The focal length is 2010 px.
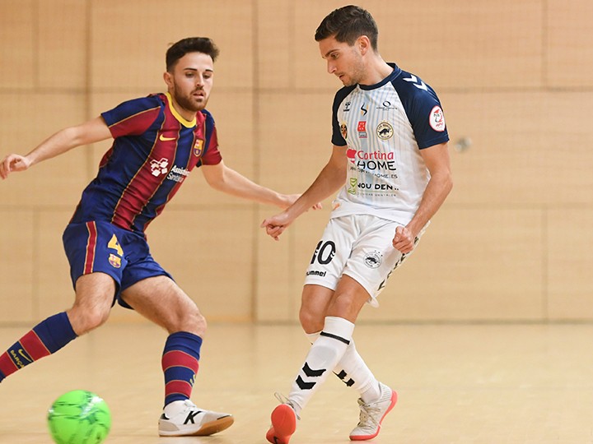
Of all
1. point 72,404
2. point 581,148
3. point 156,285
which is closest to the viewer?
point 72,404

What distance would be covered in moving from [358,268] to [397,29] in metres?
14.0

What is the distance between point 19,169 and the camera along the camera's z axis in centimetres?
885

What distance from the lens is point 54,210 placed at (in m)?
22.8

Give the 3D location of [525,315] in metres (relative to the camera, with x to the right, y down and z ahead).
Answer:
(2.55, 1.04, 22.32)

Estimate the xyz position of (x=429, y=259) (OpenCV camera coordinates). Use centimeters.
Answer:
(148, 42, 2242)

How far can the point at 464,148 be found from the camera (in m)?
22.3

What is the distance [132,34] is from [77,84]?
84 cm

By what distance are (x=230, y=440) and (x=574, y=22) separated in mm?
14191

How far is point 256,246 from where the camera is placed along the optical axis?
74.6ft

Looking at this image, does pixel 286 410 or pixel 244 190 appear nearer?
pixel 286 410

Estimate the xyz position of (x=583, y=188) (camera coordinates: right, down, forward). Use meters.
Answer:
(3.19, -0.37, 22.33)

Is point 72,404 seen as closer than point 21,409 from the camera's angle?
Yes

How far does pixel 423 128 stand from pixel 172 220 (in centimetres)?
1408

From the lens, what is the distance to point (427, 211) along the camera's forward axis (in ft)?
28.5

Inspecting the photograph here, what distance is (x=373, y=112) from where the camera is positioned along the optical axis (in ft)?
29.7

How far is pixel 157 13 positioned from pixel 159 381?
33.6ft

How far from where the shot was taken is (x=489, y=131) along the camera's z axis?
2243cm

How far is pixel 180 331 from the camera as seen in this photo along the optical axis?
9.48 meters

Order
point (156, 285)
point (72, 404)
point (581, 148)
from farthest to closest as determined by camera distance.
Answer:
point (581, 148) > point (156, 285) > point (72, 404)

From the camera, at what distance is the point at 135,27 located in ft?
74.7

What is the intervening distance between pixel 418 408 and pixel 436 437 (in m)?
1.82

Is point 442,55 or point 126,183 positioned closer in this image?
point 126,183
